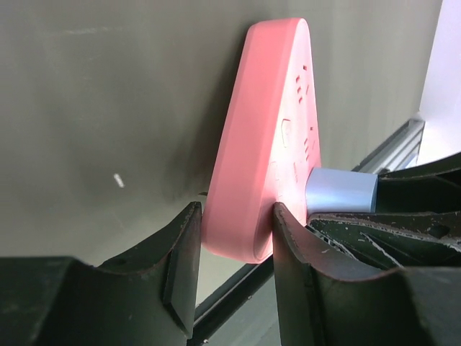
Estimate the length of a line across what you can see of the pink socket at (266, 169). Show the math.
True size ~ 13.0 cm
Edge pixels: (244, 261), (303, 19)
Size in the image = sqrt((303 - 244)**2 + (261 - 19)**2) = 249 px
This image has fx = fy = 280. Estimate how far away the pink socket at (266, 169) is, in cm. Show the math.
Depth = focal length * true size / size in the image = 280 * 13.0 / 249 = 14.6 cm
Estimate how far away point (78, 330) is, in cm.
3.9
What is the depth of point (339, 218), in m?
0.187
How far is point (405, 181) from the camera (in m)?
0.178
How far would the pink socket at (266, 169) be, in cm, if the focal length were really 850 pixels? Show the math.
Depth = focal length * true size / size in the image = 850 * 13.0 / 249 = 44.4 cm
